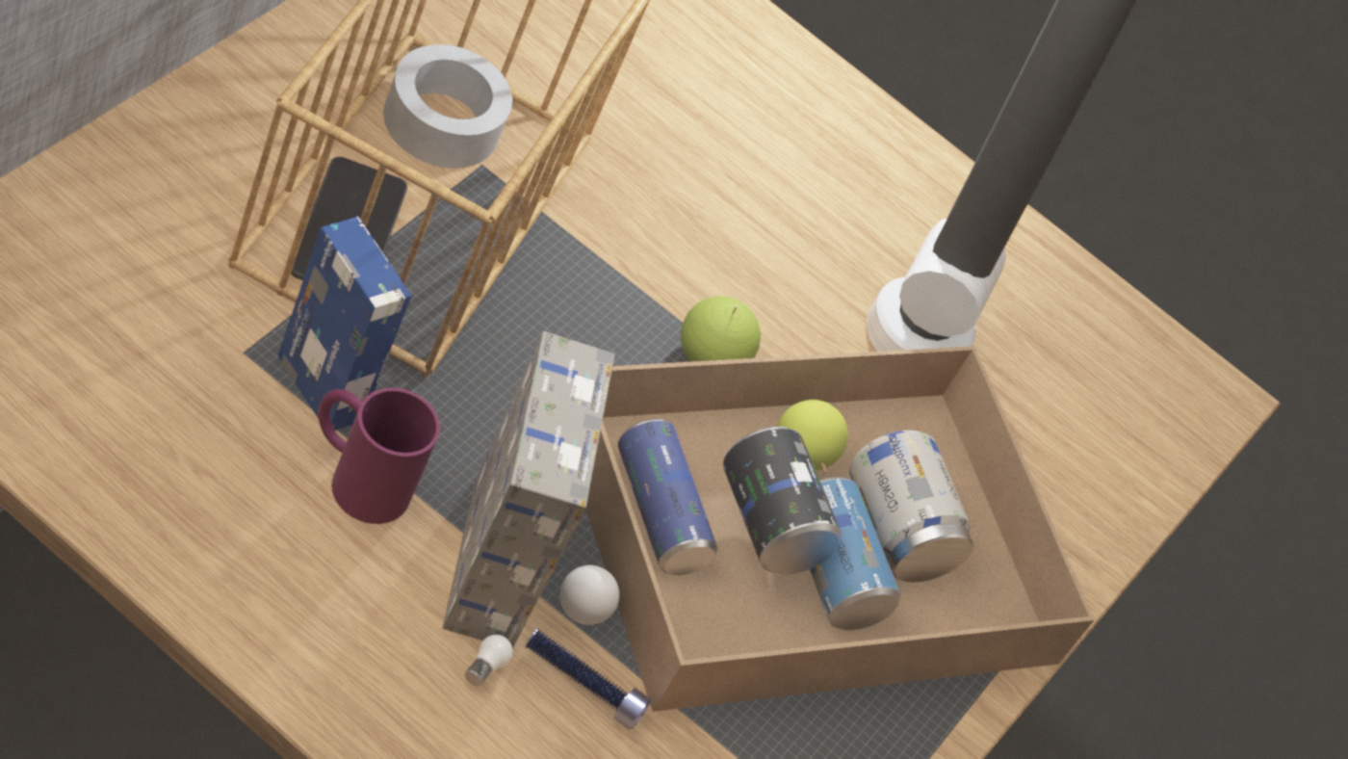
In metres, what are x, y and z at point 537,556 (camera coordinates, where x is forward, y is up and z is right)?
(2.123, -0.139, -0.108)

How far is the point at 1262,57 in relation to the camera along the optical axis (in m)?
4.08

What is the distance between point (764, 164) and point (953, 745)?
0.66 metres

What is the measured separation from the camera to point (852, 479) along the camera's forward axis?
2415 millimetres

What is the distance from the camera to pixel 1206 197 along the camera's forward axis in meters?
3.84

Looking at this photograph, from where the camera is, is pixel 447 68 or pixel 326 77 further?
pixel 447 68

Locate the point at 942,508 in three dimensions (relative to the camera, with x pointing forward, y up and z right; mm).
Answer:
(2353, -112, 235)

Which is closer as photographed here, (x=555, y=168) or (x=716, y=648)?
(x=716, y=648)

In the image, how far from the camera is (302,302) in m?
2.26

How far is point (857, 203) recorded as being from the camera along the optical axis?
8.784 feet

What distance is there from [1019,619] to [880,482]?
18.3 cm

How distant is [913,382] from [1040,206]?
1255 mm

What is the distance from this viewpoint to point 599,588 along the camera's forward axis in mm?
2230

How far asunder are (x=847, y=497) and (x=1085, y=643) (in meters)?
1.00

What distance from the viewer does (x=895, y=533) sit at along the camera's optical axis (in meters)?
2.35

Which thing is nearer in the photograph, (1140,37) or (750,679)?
(750,679)

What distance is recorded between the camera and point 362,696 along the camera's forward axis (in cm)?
215.2
